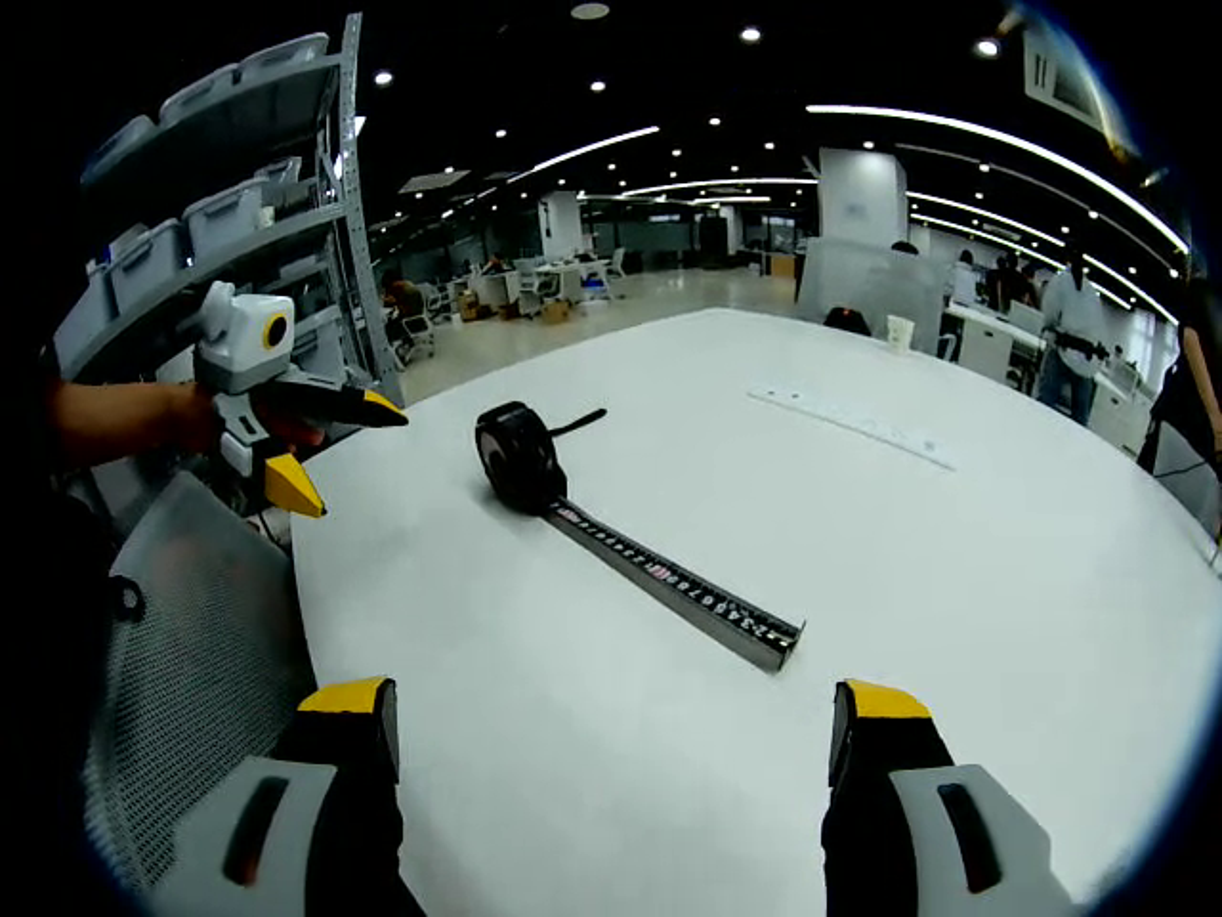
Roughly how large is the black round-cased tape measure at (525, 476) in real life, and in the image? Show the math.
Actual span ≈ 10.0 cm
Opposite edges: (502, 405), (538, 515)
Apparent span = √((538 - 502)² + (515 - 405)²) = 116 px
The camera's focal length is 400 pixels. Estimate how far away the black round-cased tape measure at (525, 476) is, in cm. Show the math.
Distance = focal length · actual span / apparent span = 400 · 10.0 / 116 = 34.5 cm
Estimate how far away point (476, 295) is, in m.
4.91
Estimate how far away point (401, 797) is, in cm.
14.5
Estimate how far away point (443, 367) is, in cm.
337.8
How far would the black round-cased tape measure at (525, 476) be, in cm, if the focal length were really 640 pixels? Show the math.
Distance = focal length · actual span / apparent span = 640 · 10.0 / 116 = 55.2 cm
